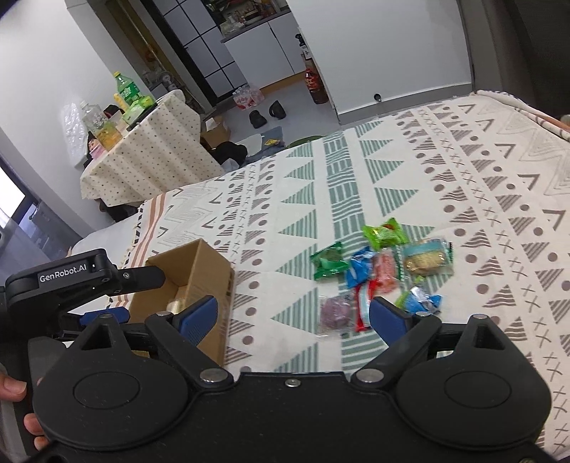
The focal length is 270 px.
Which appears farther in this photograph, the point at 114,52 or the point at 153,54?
the point at 153,54

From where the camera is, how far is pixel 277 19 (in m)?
1.89

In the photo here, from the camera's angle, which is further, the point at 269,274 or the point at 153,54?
the point at 153,54

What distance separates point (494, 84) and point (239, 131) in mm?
1936

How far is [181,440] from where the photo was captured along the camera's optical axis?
0.04 meters

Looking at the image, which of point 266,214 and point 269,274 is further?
point 266,214

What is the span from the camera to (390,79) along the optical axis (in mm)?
1277

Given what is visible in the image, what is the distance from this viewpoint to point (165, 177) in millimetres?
911

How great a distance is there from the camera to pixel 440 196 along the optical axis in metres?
0.38

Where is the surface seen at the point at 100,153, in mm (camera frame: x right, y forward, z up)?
(-836, 896, 350)

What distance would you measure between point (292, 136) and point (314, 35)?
707mm

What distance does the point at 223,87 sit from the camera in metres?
2.95

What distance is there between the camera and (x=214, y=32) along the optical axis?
233.2 centimetres

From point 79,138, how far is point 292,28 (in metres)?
2.05

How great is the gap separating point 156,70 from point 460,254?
138.22 inches

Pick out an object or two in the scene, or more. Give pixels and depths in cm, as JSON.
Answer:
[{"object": "biscuit", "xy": [427, 259], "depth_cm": 30.8}, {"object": "box", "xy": [210, 270], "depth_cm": 39.4}, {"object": "dark green packet", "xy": [329, 261], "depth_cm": 36.3}]

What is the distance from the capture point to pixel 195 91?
2.93 m

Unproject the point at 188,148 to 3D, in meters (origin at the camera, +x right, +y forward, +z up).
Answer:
(-0.405, 0.942, 0.332)
